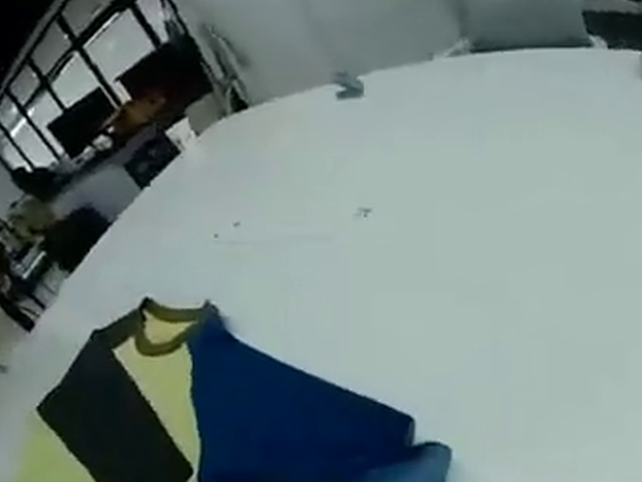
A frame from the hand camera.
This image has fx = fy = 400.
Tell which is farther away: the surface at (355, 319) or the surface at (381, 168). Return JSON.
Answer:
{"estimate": "surface at (381, 168)"}
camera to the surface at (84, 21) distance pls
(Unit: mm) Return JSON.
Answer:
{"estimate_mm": 3300}
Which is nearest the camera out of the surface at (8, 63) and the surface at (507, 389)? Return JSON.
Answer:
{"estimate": "surface at (507, 389)"}
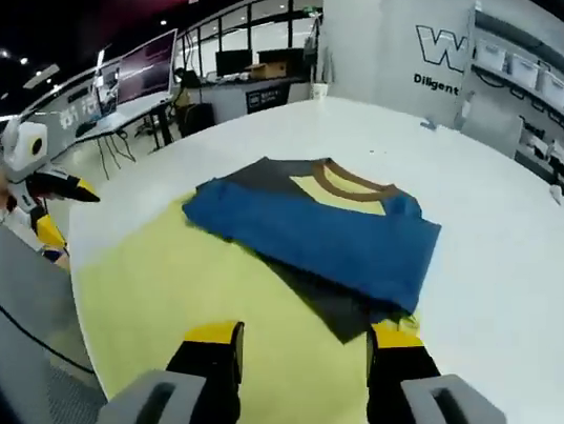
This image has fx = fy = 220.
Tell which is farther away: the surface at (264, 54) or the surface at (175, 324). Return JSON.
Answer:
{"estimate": "surface at (264, 54)"}
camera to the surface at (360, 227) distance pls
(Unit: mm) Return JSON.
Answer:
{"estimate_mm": 251}
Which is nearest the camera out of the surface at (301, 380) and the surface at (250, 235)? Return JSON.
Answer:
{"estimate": "surface at (301, 380)"}
